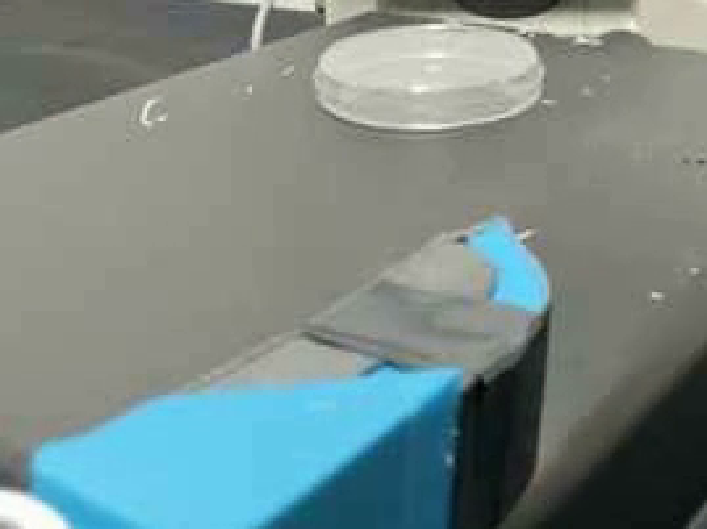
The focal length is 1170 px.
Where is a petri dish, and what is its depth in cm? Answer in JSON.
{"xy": [398, 88], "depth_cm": 39.4}
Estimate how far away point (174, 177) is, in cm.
33.9
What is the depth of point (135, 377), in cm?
23.1
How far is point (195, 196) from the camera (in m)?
0.33
